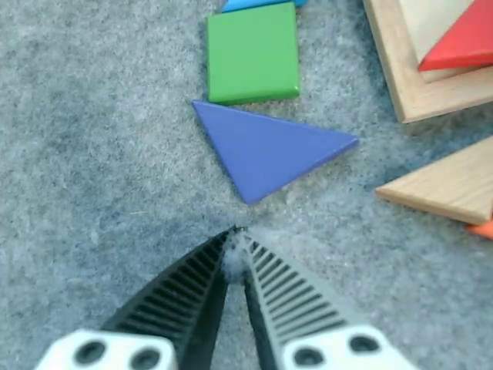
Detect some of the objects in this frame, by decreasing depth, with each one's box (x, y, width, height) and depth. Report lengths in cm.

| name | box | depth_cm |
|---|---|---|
| green square block | [207, 2, 93, 102] | 13.1 |
| blue triangle block | [193, 101, 165, 103] | 12.7 |
| wooden tray | [364, 0, 129, 123] | 11.9 |
| red triangle block | [419, 0, 74, 71] | 11.2 |
| orange block | [468, 220, 25, 20] | 11.1 |
| wooden triangle block | [376, 136, 117, 89] | 11.1 |

